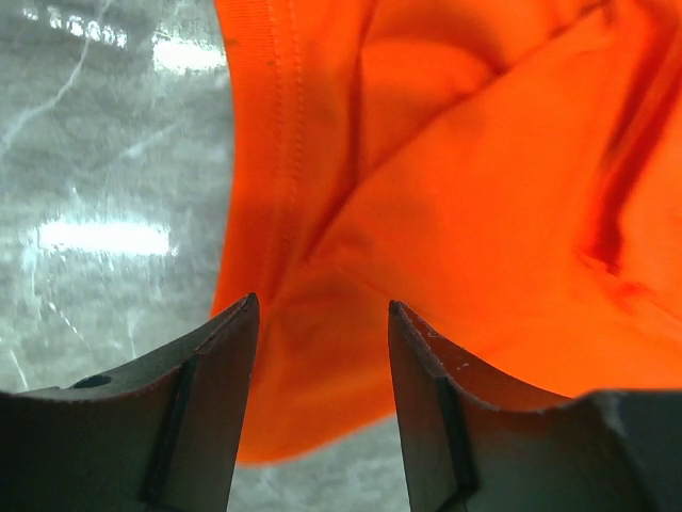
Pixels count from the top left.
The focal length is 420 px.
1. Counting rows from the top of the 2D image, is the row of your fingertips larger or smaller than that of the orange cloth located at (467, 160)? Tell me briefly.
The row number is larger for the fingertips.
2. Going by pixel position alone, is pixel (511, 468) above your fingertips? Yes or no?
No.
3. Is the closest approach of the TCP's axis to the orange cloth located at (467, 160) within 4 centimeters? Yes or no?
No.
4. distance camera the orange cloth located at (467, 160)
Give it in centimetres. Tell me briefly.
It's about 17.8 centimeters away.
